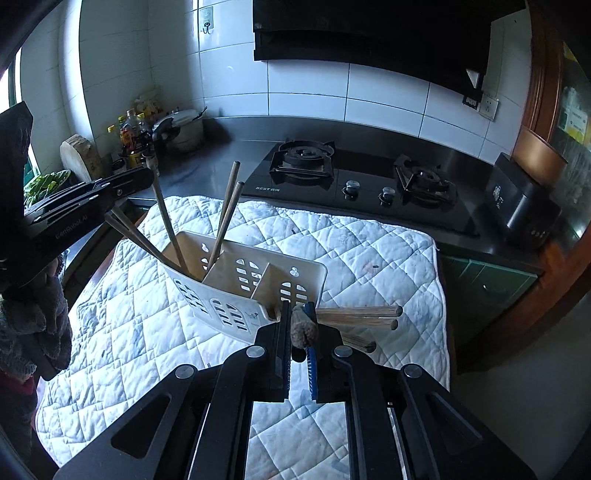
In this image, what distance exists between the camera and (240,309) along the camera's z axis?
0.233m

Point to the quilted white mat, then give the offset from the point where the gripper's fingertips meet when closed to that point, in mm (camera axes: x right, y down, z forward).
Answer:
(351, 255), offset (110, -29, 310)

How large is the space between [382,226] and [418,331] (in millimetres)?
265

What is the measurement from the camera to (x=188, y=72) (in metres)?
0.737

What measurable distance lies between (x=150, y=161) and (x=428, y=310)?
95.9 centimetres

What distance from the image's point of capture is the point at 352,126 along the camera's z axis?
808 millimetres

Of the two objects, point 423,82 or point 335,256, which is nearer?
point 335,256

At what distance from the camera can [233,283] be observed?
0.985ft

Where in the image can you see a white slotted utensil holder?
[236, 292]

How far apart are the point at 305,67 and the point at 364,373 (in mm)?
985

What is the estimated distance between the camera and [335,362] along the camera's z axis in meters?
0.078

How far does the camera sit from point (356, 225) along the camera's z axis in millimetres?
496

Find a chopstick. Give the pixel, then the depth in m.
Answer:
(303, 327), 0.098 m

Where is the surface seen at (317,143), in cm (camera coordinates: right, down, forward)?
(8.5, -40.2, 77.5)

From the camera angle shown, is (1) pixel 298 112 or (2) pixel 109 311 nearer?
(2) pixel 109 311

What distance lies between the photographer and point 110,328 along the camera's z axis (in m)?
0.308

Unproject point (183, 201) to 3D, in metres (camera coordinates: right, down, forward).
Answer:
(-0.308, -0.138, 0.565)

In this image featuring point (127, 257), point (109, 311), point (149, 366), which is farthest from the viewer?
point (127, 257)

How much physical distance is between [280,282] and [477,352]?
3.794ft

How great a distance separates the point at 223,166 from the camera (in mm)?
759
